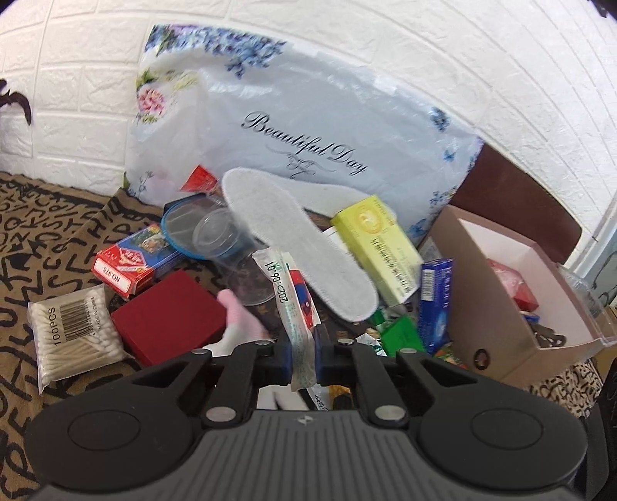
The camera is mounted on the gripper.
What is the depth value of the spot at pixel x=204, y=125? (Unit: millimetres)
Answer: It's about 318 millimetres away.
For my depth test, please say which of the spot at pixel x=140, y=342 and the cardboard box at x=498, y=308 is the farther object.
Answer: The cardboard box at x=498, y=308 is the more distant one.
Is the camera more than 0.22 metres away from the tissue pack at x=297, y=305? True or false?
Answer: False
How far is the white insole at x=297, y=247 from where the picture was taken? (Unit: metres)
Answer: Close to 0.281 metres.
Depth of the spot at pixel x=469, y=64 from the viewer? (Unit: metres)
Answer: Roughly 0.296 metres from the viewpoint.
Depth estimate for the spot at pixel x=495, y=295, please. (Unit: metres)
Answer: Roughly 0.278 metres from the viewpoint.
